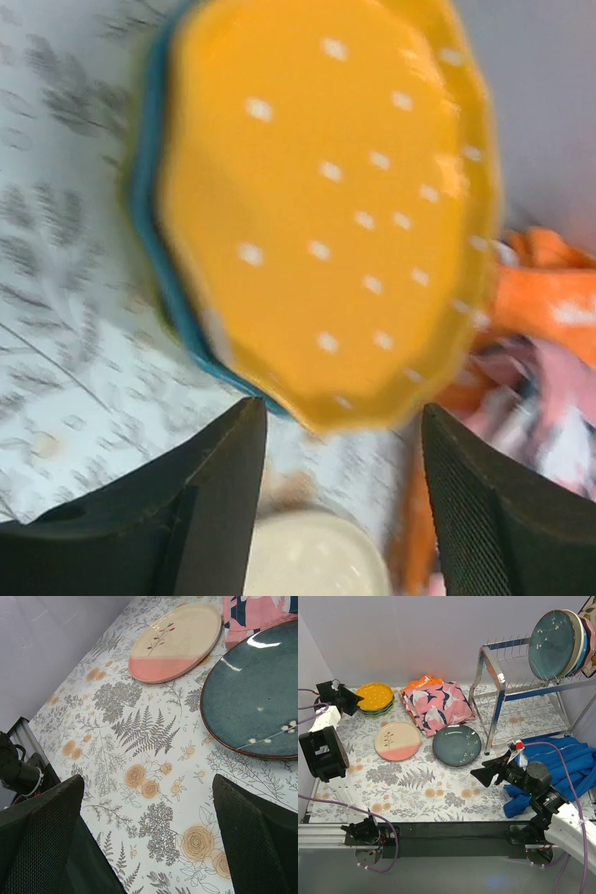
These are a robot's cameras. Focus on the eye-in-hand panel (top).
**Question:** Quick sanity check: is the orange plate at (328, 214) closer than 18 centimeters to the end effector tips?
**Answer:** yes

